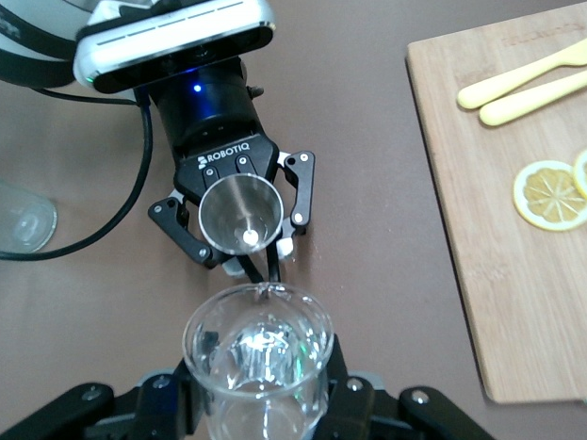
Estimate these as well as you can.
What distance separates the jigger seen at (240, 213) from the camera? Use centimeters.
22.9 cm
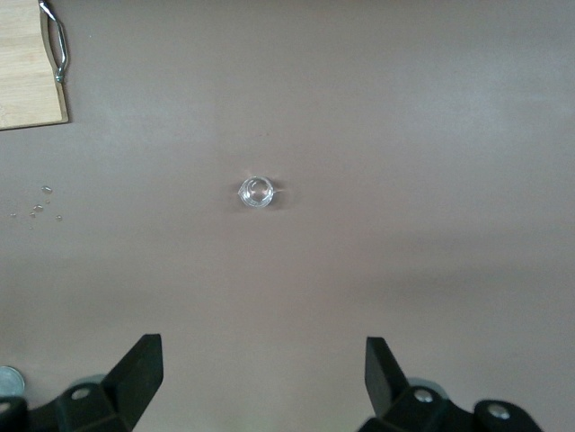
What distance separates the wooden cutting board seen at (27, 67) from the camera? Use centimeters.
53.1 cm
